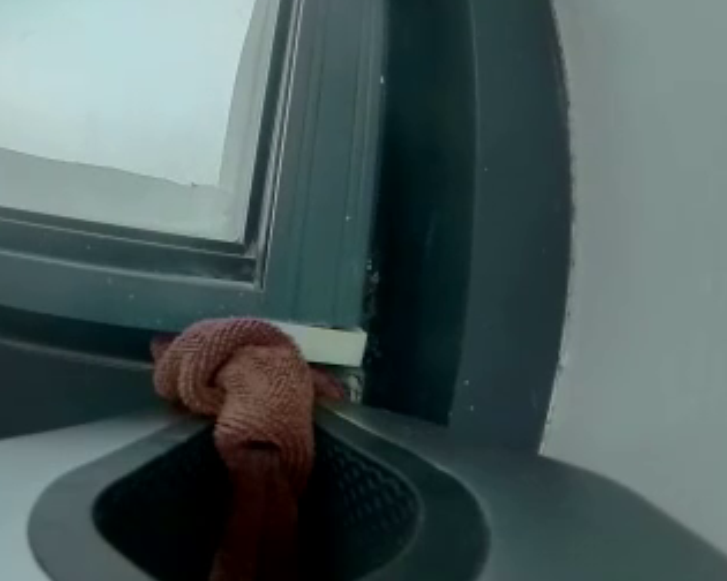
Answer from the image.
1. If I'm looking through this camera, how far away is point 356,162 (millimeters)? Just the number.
100
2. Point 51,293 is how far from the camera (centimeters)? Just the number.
7.3
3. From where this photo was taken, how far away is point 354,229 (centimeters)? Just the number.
10.1
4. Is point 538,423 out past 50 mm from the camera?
yes
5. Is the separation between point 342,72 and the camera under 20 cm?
yes
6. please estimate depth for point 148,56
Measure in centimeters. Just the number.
13.7
